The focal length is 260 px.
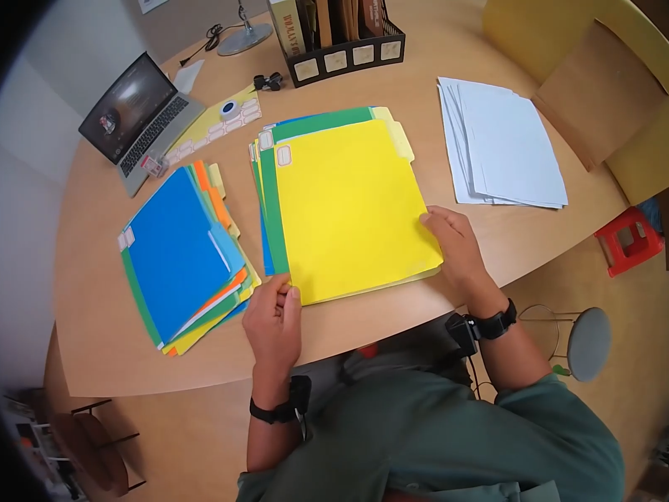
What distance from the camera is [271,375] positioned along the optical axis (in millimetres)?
319

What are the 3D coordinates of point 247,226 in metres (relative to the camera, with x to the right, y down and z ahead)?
(-0.154, -0.043, 0.431)

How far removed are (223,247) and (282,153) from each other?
0.196 m

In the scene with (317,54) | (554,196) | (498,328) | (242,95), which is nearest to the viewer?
(498,328)

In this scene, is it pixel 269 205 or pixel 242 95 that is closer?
pixel 269 205

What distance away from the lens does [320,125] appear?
448mm

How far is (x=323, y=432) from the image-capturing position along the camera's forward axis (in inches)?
11.64

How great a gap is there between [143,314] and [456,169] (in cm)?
66.2

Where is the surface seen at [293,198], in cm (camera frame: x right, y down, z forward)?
(-6.8, -8.5, 41.5)

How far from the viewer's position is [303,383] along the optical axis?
0.377 m

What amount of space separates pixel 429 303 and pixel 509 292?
96.3 centimetres

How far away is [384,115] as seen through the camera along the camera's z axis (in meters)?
0.447

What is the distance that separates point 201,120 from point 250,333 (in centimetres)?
53.6

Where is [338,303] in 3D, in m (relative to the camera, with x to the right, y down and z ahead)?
(0.005, 0.076, 0.368)

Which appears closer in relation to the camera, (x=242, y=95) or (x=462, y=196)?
(x=462, y=196)

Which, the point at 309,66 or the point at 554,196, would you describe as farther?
the point at 309,66

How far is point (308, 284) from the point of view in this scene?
378mm

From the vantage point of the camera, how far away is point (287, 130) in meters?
0.454

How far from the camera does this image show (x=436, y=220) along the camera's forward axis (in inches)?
12.32

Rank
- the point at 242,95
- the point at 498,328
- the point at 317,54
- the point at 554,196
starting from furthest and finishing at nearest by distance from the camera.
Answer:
1. the point at 242,95
2. the point at 317,54
3. the point at 554,196
4. the point at 498,328

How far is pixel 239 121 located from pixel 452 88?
1.606 ft

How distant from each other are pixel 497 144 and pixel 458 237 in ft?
0.896

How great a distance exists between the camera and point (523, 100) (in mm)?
425
